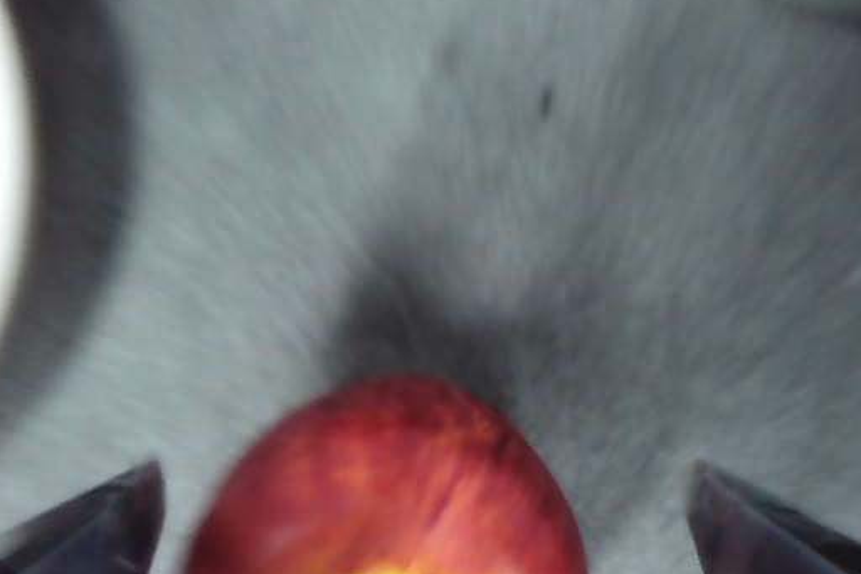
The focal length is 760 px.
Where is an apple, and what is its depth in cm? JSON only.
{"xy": [389, 547], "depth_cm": 10.8}
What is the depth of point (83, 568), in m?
0.104
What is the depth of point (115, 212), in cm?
18.0
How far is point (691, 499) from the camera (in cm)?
13.4
